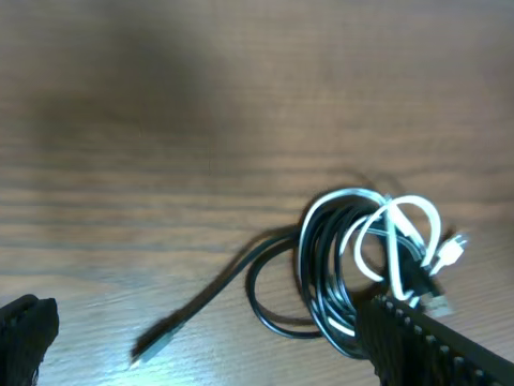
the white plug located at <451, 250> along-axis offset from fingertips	15.5 cm
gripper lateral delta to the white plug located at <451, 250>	Right: 19.1 cm
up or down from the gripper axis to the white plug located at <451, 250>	Down
